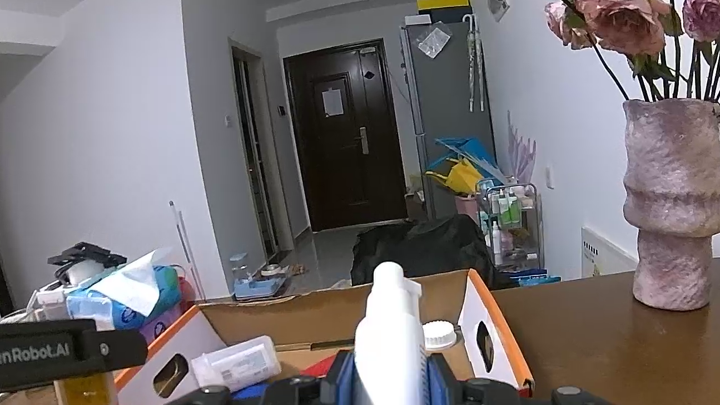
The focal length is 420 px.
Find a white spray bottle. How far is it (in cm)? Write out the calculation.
Pixel: (391, 380)
Opposite edges: (356, 368), (426, 368)
Apparent span = 426 − 356 = 70 px
Real span ≈ 2.2 cm
Depth = focal length × real span / apparent span = 420 × 2.2 / 70 = 13.2 cm
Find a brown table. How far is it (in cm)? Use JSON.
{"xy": [640, 364], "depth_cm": 32.8}
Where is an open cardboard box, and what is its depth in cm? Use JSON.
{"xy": [334, 305], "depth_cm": 45.4}
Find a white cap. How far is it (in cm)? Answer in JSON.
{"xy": [438, 336], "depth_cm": 42.1}
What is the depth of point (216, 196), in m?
2.722
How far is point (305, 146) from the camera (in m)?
4.558
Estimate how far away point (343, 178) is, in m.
4.660
